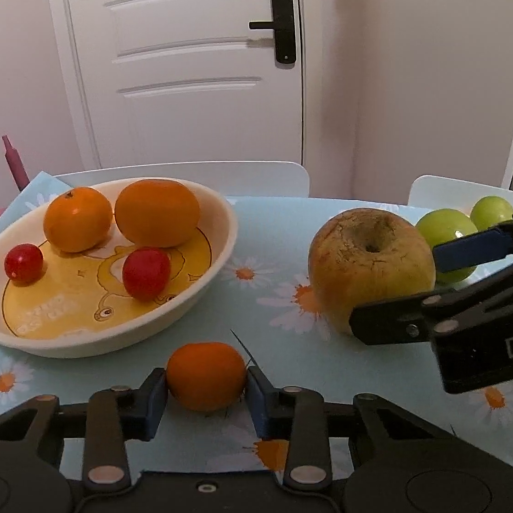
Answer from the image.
Between the small red fruit near (146, 269) and the bowl near (11, 314), how far is it?
(1) 6.6 centimeters (2) 10.7 centimeters
(2) 10.7 centimeters
What is the distance between the camera and the small red fruit near (146, 269)?
(1) 20.4 centimeters (2) 13.1 centimeters
(1) 20.4 centimeters
Width of the small red fruit near (146, 269) please.
(1) 2.9 centimeters (2) 10.0 centimeters (3) 18.6 centimeters (4) 5.4 centimeters
(1) 2.9 centimeters
